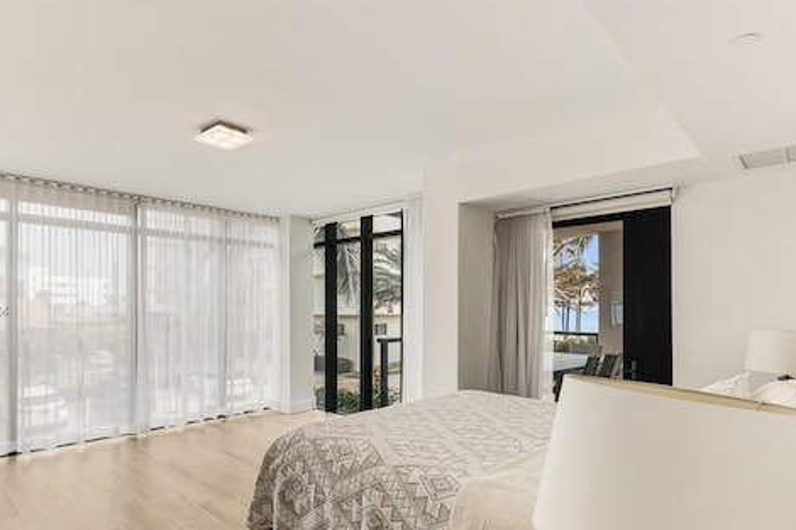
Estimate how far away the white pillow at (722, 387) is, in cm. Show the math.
Edge pixels: (699, 388), (751, 388)
True size: about 25.9 cm
Size in pixels = 751 - 699 = 52 px
Focal length: about 480 px
Depth = focal length * true size / size in pixels = 480 * 25.9 / 52 = 239.1 cm
